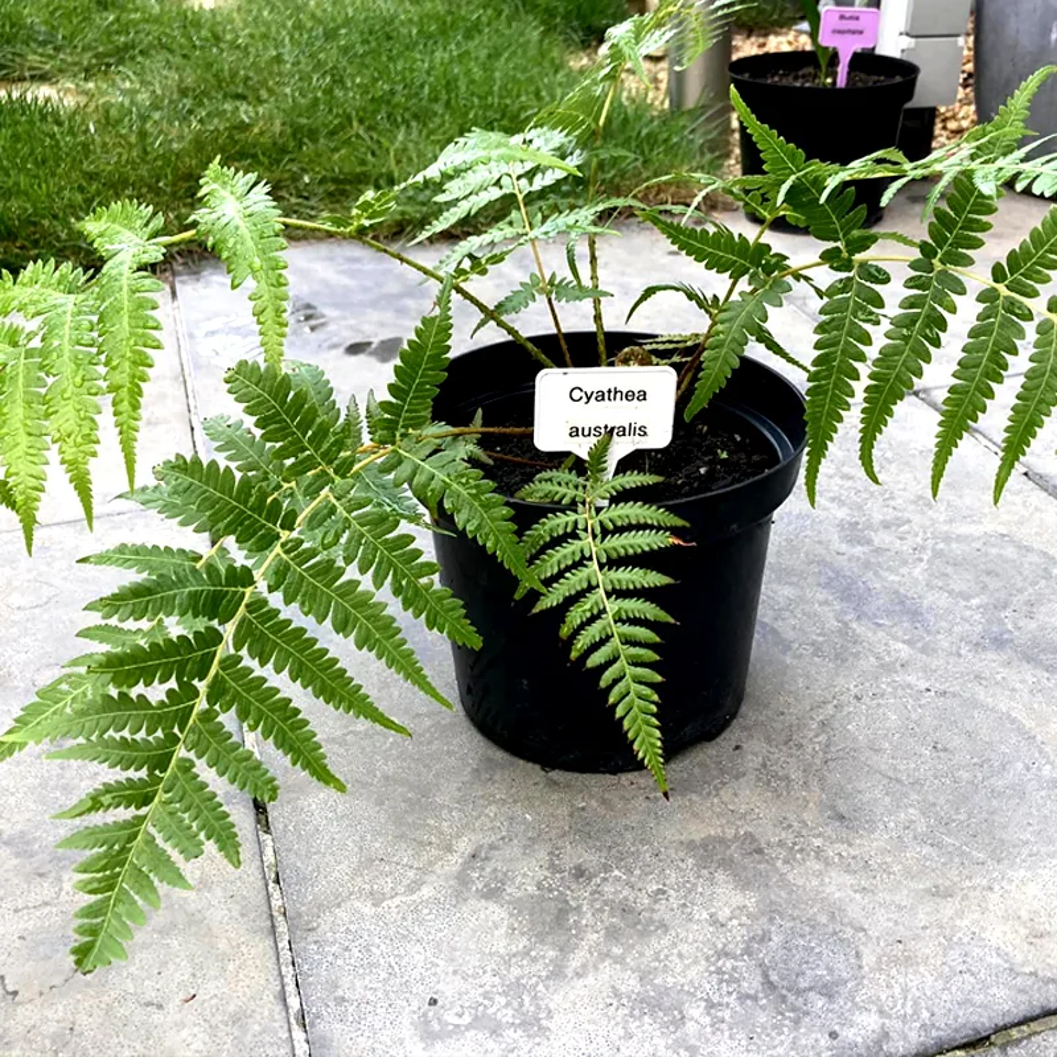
Question: How far apart, point to point, are the fern leaflet at 605,587 and the black plastic plant pot at 700,595?
Answer: 11 centimeters

Question: Which is nearest the camera out of the black plastic plant pot at 700,595 and the spot at 219,592?
Answer: the spot at 219,592

Question: Does the camera see the spot at 965,785 at a greater distance than the spot at 403,562?
Answer: yes

Question: Depth reading at the spot at 911,360?
Answer: 78 centimeters

Question: What's the distance to the fern leaflet at 605,587 from the camera position?
Answer: 79 centimeters

